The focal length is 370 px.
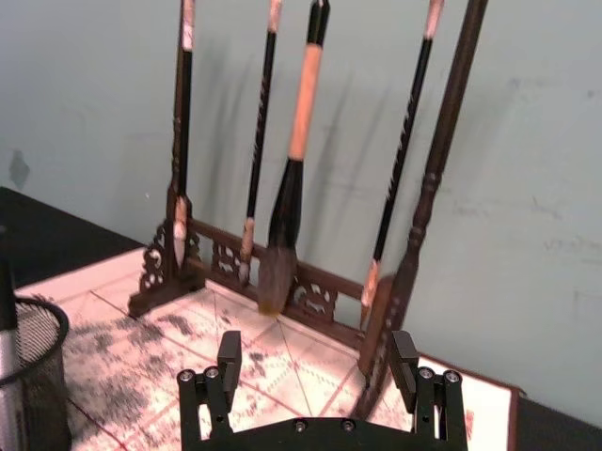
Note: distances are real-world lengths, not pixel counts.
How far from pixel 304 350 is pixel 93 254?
329mm

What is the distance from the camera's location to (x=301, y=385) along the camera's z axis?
33.1 cm

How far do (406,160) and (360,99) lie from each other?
79 mm

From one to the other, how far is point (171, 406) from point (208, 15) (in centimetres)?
42.5

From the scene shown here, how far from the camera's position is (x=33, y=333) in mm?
242

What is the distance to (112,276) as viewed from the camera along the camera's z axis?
1.498ft

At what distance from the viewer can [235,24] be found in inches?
16.85

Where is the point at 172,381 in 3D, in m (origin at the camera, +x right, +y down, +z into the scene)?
(-0.108, 0.133, 0.314)

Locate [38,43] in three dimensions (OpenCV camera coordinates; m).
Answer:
(-0.425, -0.297, 0.598)

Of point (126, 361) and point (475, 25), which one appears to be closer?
point (475, 25)

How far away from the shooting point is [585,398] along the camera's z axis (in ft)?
1.12

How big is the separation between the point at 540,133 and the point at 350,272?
0.23 meters

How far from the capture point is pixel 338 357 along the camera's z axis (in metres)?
0.37

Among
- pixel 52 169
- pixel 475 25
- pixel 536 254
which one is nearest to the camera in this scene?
pixel 475 25

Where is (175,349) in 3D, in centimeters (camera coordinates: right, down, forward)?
(-11.8, 11.8, 35.2)

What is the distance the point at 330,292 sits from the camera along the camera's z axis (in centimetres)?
31.8

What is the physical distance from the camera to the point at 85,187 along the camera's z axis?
0.62m

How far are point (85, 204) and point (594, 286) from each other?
2.294 feet

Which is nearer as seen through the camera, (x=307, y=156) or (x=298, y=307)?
(x=298, y=307)

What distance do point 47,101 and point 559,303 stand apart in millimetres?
773

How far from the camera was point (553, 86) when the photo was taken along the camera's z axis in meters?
0.31

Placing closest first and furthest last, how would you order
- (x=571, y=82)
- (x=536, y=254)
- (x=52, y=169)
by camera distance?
(x=571, y=82) → (x=536, y=254) → (x=52, y=169)

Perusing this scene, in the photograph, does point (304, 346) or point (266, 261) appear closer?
point (266, 261)
